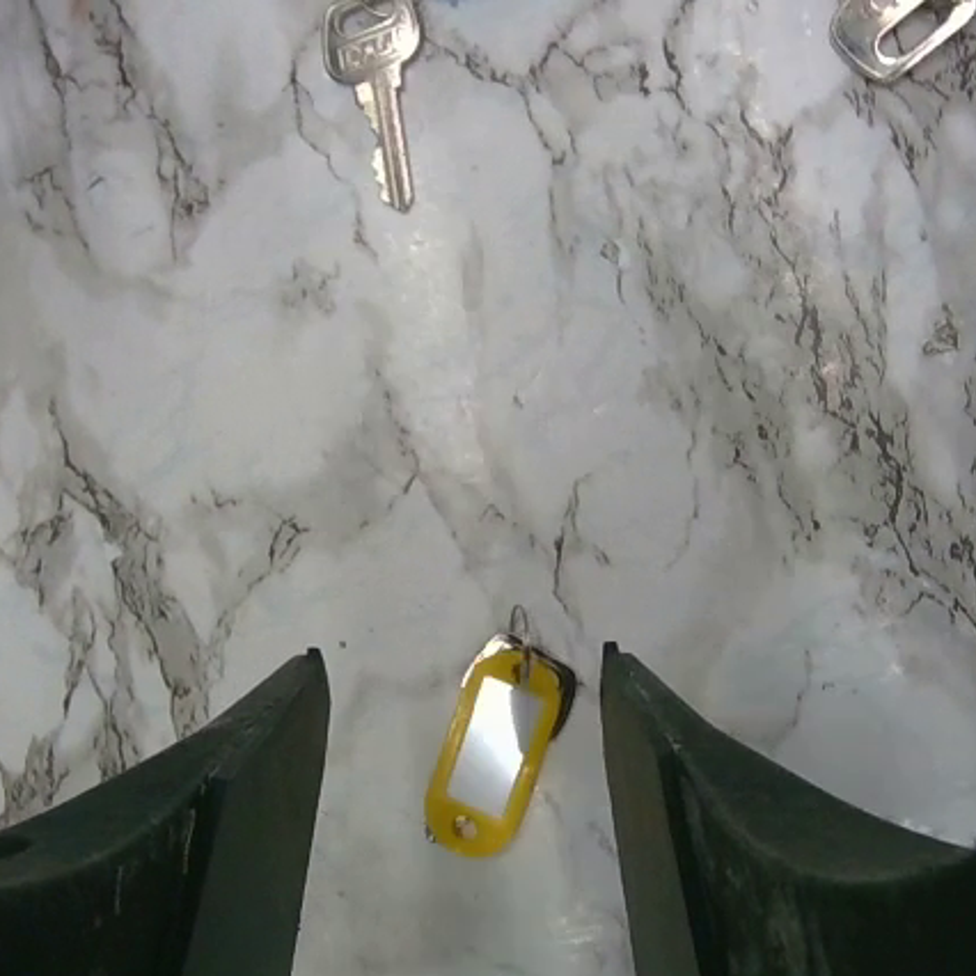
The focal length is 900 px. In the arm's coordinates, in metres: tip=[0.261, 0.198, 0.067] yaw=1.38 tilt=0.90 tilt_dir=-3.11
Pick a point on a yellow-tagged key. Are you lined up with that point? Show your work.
Yellow-tagged key: pixel (516, 697)
Where the gripper would land if lowered vertically: (539, 642)
Offset right in the picture ≈ -0.005 m
Offset up in the picture ≈ -0.013 m
Picture right, in the arm's axes = (cos(yaw), sin(yaw)) = (cos(1.38), sin(1.38)) = (0.190, 0.982)
Picture up, in the arm's axes = (-sin(yaw), cos(yaw)) = (-0.982, 0.190)
Move = offset right × picture right + offset up × picture up = -0.005 × (0.190, 0.982) + (-0.013) × (-0.982, 0.190) = (0.012, -0.007) m
Target = tip + move = (0.261, 0.198) + (0.012, -0.007) = (0.273, 0.191) m
Distance to move = √(0.012² + (-0.007)²) = 0.014 m
Lined up (within 0.02 m)? 0.014 < 0.02, so yes
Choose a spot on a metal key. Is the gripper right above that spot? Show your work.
Metal key: pixel (367, 56)
Where the gripper would land if lowered vertically: (539, 642)
Offset right in the picture ≈ -0.039 m
Offset up in the picture ≈ 0.137 m
Picture right, in the arm's axes = (cos(yaw), sin(yaw)) = (cos(1.38), sin(1.38)) = (0.190, 0.982)
Picture up, in the arm's axes = (-sin(yaw), cos(yaw)) = (-0.982, 0.190)
Move = offset right × picture right + offset up × picture up = -0.039 × (0.190, 0.982) + 0.137 × (-0.982, 0.190) = (-0.142, -0.012) m
Target = tip + move = (0.261, 0.198) + (-0.142, -0.012) = (0.119, 0.186) m
Distance to move = √((-0.142)² + (-0.012)²) = 0.143 m
Lined up (within 0.02 m)? 0.143 ≥ 0.02, so no
